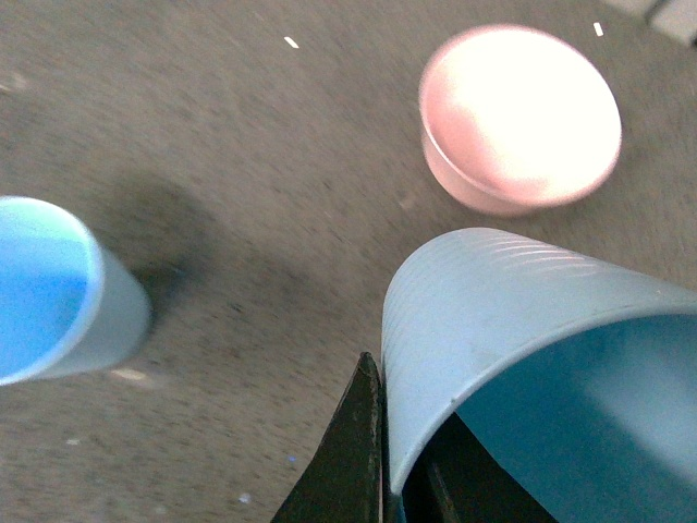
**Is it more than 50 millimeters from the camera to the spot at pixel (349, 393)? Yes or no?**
Yes.

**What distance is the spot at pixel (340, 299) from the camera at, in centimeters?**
25.7 centimeters.

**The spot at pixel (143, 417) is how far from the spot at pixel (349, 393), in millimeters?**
191 millimeters.

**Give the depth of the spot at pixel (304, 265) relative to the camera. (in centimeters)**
26.2 centimeters.

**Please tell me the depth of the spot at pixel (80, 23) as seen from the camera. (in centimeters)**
30.3 centimeters.

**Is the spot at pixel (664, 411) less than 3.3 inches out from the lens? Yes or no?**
No.

